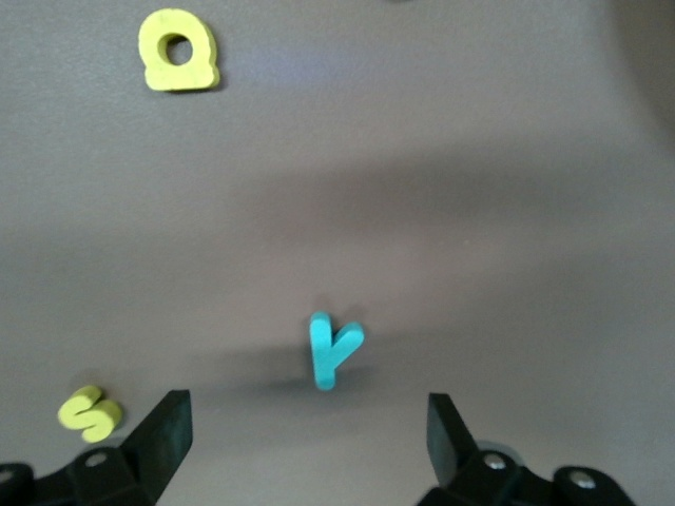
sensor-to-point at (350, 129) distance - 0.154 m
deeper object, the point at (21, 56) vs the point at (639, 387) - the point at (639, 387)
deeper of the point at (44, 400) and the point at (570, 171) - the point at (44, 400)
depth at the point at (355, 238) - 0.167 m
range to the point at (304, 339) - 0.181 m
point-to-point distance the point at (21, 56)–the point at (44, 400) - 0.148 m
